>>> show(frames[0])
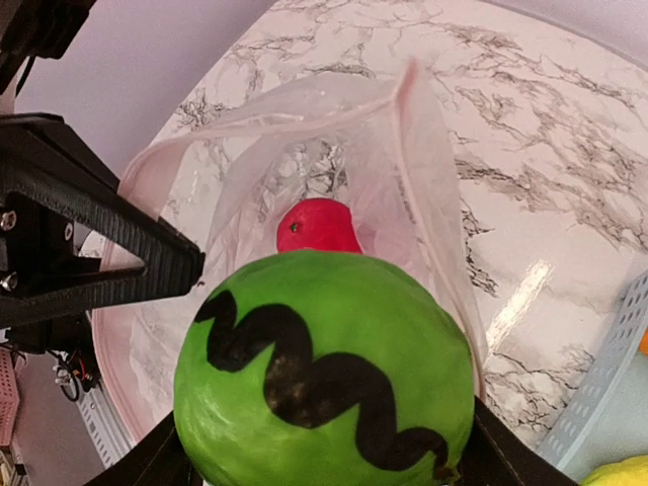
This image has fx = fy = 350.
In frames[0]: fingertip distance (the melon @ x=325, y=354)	5 centimeters
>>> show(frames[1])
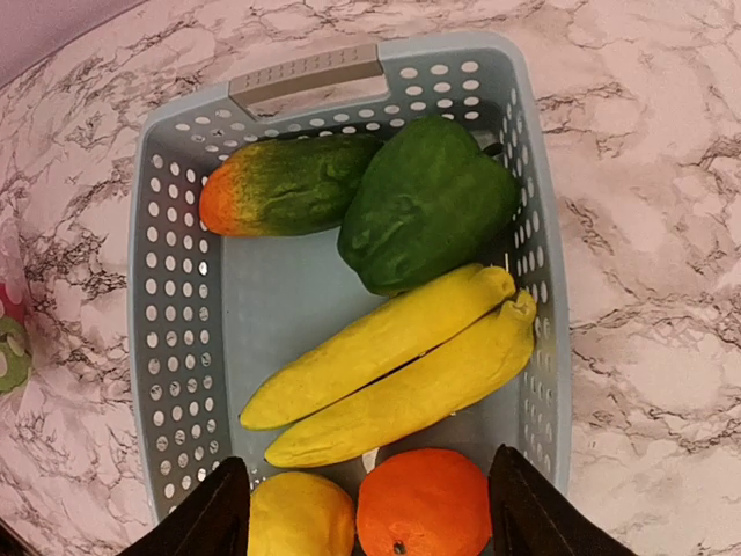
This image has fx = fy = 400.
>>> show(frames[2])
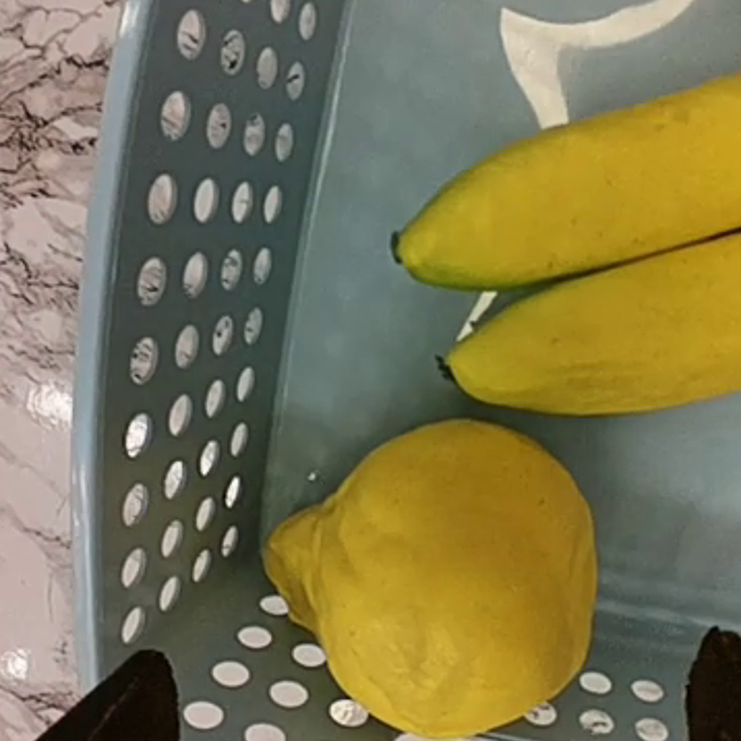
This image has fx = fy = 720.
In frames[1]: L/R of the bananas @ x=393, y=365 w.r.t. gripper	Right
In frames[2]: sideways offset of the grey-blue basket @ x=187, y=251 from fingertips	5 centimeters left
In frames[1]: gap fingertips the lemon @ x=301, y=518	11 centimeters
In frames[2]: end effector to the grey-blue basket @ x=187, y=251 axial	6 centimeters
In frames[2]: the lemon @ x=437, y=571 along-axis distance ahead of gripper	3 centimeters
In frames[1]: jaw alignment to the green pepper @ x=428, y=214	3 centimeters right; 4 centimeters up
